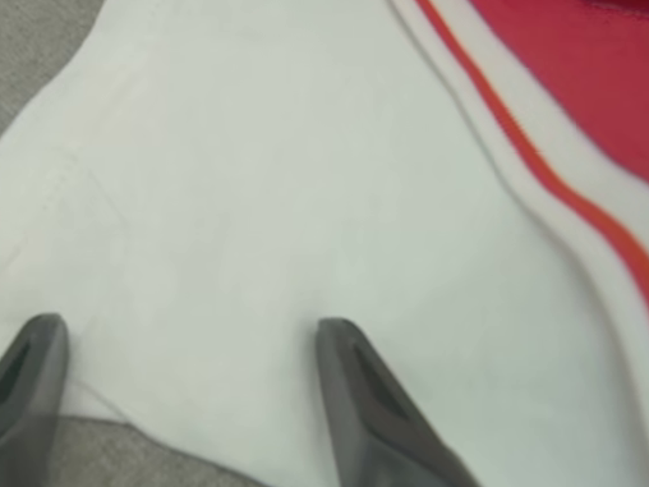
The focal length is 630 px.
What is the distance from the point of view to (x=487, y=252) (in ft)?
0.382

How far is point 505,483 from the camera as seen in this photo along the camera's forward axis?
0.312 feet

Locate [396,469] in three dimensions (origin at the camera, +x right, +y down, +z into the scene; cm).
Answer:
(0.8, 2.7, 7.9)

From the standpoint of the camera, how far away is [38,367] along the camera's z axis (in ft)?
0.272

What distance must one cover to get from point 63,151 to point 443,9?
88mm

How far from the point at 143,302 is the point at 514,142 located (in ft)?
0.245

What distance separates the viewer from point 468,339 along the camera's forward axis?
0.351 ft

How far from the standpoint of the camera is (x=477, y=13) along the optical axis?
0.150 metres

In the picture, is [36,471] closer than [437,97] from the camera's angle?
Yes

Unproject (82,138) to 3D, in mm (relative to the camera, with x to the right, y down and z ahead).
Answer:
(-47, -21, 119)

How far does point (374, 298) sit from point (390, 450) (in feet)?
0.109

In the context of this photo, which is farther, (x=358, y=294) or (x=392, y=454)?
(x=358, y=294)

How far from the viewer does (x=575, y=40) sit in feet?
0.482

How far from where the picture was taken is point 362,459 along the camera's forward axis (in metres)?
0.083

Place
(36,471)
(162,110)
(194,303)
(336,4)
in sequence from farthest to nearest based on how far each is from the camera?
(336,4) → (162,110) → (194,303) → (36,471)

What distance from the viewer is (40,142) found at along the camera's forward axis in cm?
11.8

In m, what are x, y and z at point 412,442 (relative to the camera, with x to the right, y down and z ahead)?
(0.010, 0.025, 0.081)

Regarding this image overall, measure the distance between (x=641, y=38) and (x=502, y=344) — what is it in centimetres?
7.9

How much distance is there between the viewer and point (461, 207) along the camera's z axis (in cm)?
12.1

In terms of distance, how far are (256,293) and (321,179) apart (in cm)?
2.8

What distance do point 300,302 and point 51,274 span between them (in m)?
0.042

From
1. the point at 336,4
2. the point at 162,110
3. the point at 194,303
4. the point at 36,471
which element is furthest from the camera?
the point at 336,4
